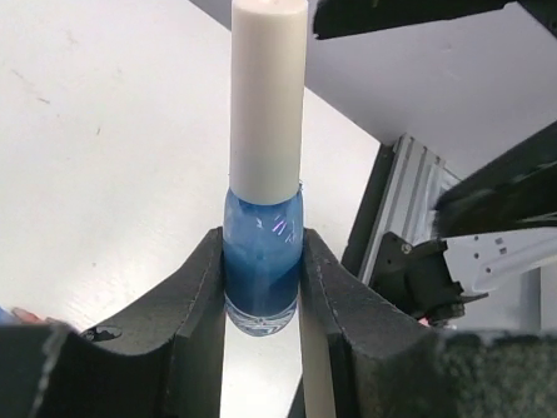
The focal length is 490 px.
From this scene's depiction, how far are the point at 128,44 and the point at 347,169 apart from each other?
357mm

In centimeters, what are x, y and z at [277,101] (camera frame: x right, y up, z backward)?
(0.0, 2.2, -9.8)

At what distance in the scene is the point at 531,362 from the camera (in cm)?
3.3

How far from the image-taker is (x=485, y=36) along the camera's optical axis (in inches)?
26.48

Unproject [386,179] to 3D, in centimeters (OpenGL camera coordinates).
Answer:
(17.1, 4.7, -78.1)

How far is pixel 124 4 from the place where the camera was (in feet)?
2.160

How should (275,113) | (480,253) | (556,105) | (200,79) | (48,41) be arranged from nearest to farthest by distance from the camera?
(275,113) → (480,253) → (48,41) → (200,79) → (556,105)

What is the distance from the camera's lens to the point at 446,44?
699mm

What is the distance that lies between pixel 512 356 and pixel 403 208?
2.466ft

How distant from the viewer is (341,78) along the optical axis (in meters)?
0.802

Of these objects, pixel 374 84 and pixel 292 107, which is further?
pixel 374 84

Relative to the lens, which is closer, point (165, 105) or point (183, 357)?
point (183, 357)

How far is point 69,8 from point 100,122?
173 millimetres

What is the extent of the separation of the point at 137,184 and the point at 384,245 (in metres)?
0.350

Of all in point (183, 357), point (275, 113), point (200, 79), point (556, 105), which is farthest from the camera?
point (556, 105)

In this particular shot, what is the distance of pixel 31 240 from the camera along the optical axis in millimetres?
481

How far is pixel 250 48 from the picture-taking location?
9.2 cm

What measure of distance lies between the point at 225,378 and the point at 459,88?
540 millimetres

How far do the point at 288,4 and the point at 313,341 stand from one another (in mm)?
67

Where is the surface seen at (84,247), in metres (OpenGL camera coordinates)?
(-0.200, -0.039, -0.504)

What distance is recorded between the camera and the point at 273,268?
0.121 meters

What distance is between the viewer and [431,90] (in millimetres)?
765

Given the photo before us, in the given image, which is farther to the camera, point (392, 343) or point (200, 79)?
point (200, 79)
